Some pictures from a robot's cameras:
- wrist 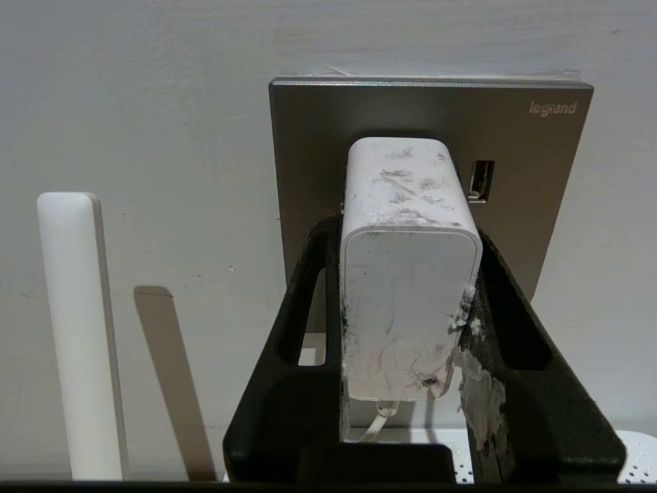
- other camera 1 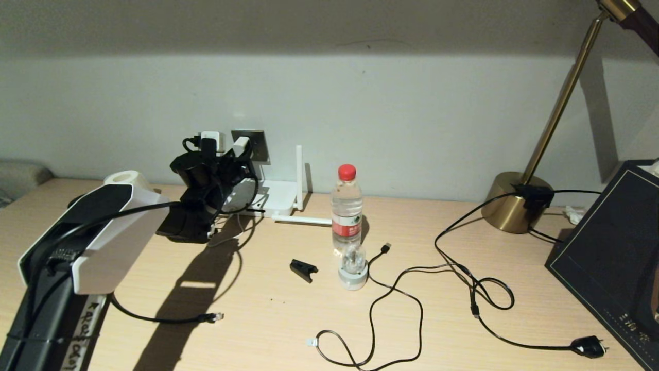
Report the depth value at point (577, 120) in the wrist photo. 123 millimeters
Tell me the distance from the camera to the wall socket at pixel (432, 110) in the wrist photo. 124 millimeters
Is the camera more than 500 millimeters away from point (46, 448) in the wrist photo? no
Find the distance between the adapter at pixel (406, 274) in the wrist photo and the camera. 97 millimeters
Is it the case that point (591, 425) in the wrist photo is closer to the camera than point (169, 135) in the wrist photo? yes
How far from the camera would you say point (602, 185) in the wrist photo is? 140 millimeters
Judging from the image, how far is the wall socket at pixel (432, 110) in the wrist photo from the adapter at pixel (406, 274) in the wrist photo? 53 millimeters
